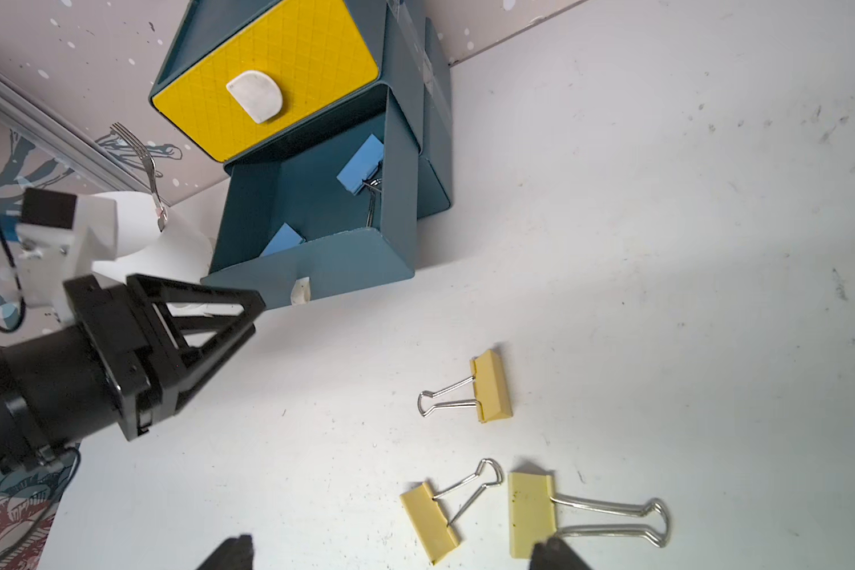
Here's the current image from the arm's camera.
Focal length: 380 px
When the yellow clip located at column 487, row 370 is moved to the bottom drawer located at column 354, row 256, does it go right or left in the photo?
[1] left
[2] right
Answer:
1
Which way in the image, up or down, should the robot move the yellow clip to put it at the bottom drawer located at column 354, row 256?
[1] up
[2] down
Answer:
1
